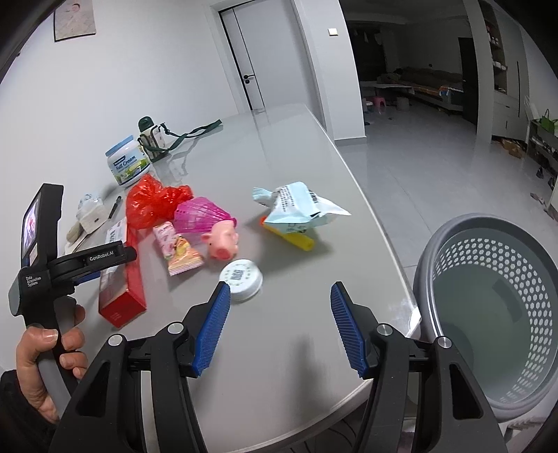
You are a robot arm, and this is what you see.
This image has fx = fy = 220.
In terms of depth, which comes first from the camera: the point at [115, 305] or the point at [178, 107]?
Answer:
point at [115, 305]
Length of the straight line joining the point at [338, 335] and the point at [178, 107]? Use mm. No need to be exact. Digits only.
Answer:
1650
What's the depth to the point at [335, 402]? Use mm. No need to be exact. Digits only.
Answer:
105
